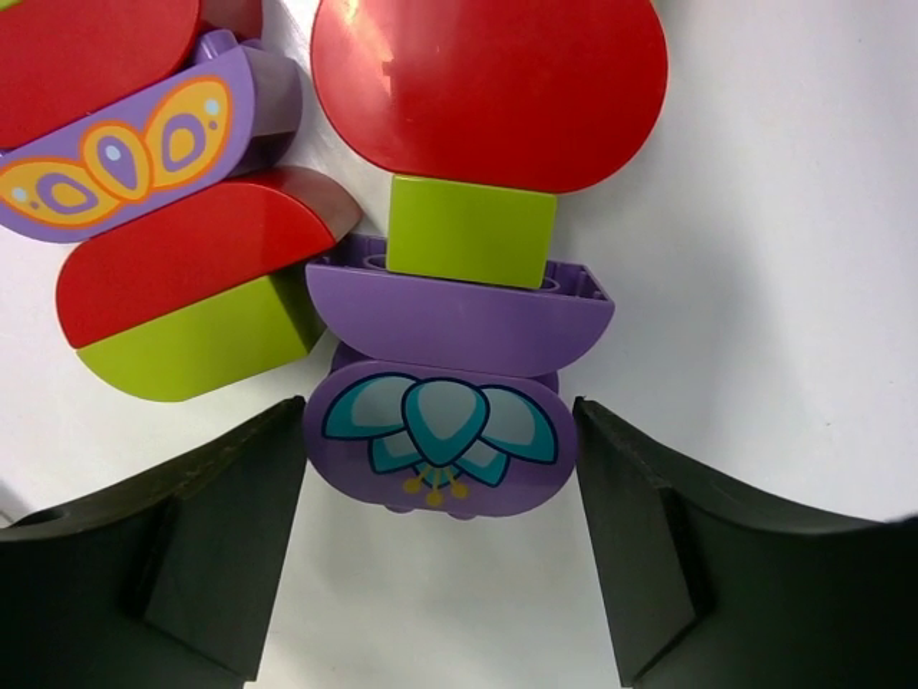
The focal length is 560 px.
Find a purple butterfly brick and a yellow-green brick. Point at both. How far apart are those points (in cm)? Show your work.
Purple butterfly brick: pixel (124, 152), depth ≈ 10.2 cm
Yellow-green brick: pixel (469, 231), depth ≈ 10.7 cm
Difference across the image ≈ 6.5 cm
Depth difference = 10.7 − 10.2 = 0.5 cm
Total distance = √(difference across the image² + depth difference²) = √(6.5² + 0.5²) = 6.5 cm
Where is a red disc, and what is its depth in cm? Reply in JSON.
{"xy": [489, 88], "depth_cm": 9.7}
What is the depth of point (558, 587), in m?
0.18
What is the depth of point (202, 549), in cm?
9.2
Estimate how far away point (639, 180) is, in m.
0.13
